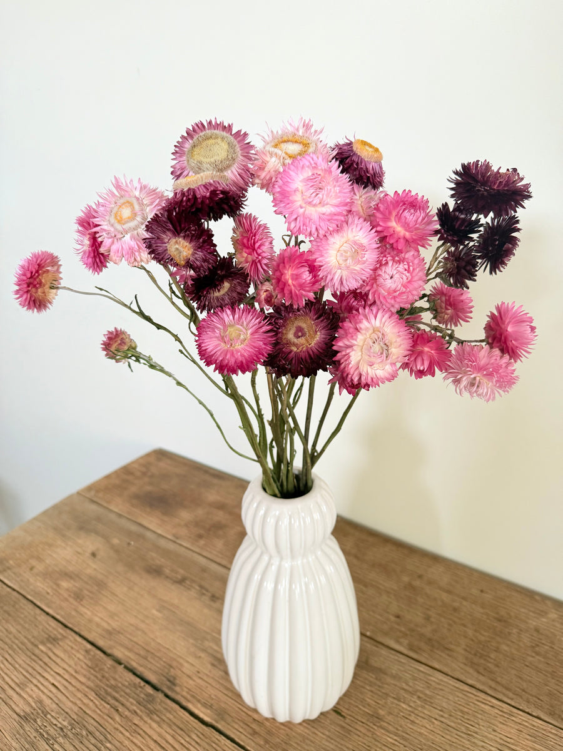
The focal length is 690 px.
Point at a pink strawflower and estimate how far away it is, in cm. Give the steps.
Location: (126, 219)
Opposite edges: (119, 263), (132, 180)
Size in the image = sqrt((132 - 119)**2 + (263 - 180)**2) = 84 px
True size ~ 4.9 cm
Depth = focal length * true size / size in the image = 690 * 4.9 / 84 = 40.3 cm
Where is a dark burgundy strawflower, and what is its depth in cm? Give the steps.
Location: (488, 189)
Opposite edges: (449, 181), (530, 196)
Size in the image = sqrt((530 - 449)**2 + (196 - 181)**2) = 82 px
True size ~ 4.9 cm
Depth = focal length * true size / size in the image = 690 * 4.9 / 82 = 41.2 cm
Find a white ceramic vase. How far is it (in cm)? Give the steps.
Location: (289, 606)
Opposite edges: (288, 500), (292, 721)
Size in the image = sqrt((292 - 288)**2 + (721 - 500)**2) = 221 px
True size ~ 16.0 cm
Depth = focal length * true size / size in the image = 690 * 16.0 / 221 = 50.0 cm
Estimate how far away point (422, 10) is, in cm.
54.4
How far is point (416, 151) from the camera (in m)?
0.58
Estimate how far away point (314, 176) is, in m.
0.36
